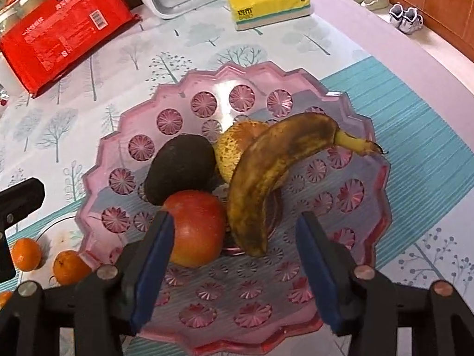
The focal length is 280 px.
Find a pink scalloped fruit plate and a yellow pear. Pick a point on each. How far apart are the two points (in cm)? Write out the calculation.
Pink scalloped fruit plate: pixel (234, 316), depth ≈ 18.3 cm
Yellow pear: pixel (234, 144), depth ≈ 24.9 cm
Difference across the image ≈ 12.7 cm
Depth difference = 24.9 − 18.3 = 6.6 cm
Total distance = √(difference across the image² + depth difference²) = √(12.7² + 6.6²) = 14.3 cm
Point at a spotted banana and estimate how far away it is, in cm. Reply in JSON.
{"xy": [271, 172], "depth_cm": 20.8}
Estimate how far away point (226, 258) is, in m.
0.249
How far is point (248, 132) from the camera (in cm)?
25.5
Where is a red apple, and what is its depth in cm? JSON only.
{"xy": [199, 228], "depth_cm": 21.4}
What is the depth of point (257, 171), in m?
0.208
